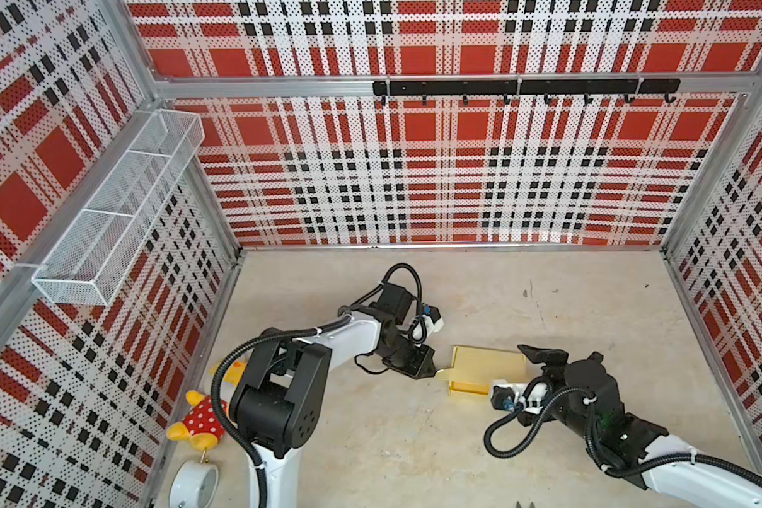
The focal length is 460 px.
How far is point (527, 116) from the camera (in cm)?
99.1
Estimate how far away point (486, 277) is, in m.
1.156
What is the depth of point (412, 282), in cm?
92.9
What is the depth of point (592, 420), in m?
0.632
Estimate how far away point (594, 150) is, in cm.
106.3
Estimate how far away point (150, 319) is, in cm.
92.7
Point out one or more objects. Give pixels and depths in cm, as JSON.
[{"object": "white alarm clock", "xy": [194, 486], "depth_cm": 77.8}, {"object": "white wire mesh basket", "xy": [125, 205], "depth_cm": 78.1}, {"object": "black hook rail", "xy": [383, 91], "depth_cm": 89.8}]
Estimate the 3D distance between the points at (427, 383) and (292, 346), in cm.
44.5
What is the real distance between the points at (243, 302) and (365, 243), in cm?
35.7
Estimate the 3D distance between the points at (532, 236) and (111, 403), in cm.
102.0
